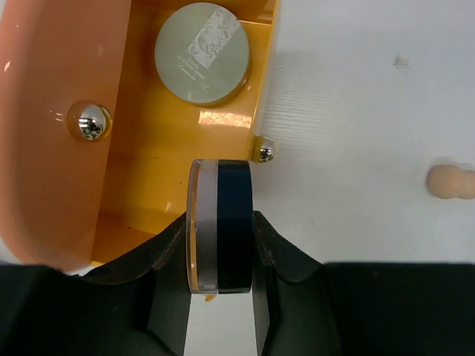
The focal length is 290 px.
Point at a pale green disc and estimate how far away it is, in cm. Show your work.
Pixel: (202, 52)
Endpoints: (155, 53), (249, 53)
Size in pixels = 249 - 155 = 94 px
Actual size ≈ 7.4 cm
Depth = focal length * actual size / size in pixels = 290 * 7.4 / 94 = 22.8 cm
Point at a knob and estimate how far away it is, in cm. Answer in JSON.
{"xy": [265, 150], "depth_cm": 21.5}
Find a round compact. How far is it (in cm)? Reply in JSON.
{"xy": [223, 215], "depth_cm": 12.1}
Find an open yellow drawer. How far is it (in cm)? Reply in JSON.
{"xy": [148, 163], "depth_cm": 27.0}
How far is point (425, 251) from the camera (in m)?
0.348
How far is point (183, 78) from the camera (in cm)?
22.8
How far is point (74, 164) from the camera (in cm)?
16.6
